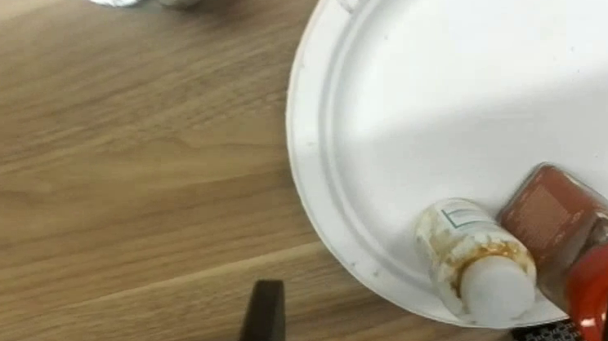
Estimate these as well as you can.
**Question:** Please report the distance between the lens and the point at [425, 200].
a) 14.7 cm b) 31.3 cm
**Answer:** b

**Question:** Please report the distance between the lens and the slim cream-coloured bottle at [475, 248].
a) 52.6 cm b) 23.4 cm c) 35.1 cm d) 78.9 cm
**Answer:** b

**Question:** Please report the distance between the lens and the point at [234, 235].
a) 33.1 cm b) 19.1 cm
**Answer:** a

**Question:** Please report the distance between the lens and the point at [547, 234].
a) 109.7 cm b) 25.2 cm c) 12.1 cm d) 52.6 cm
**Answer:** b

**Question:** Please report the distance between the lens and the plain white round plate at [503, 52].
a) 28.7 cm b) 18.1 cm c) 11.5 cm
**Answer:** a

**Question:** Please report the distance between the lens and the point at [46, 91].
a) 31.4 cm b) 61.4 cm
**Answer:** a

